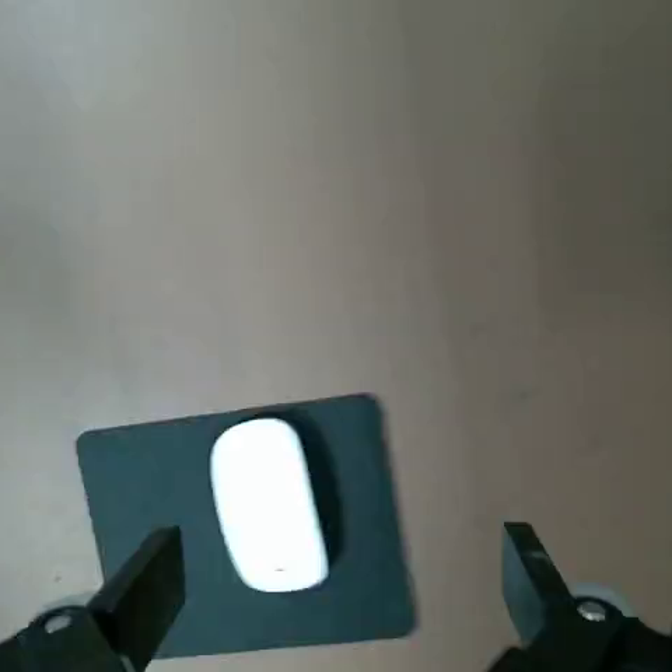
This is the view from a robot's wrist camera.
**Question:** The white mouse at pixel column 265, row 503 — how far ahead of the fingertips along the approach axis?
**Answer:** 173 mm ahead.

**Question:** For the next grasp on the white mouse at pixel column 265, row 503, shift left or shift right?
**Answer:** My answer: left.

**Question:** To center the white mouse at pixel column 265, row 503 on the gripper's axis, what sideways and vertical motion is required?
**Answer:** Move 61 mm to the left and 68 mm down.

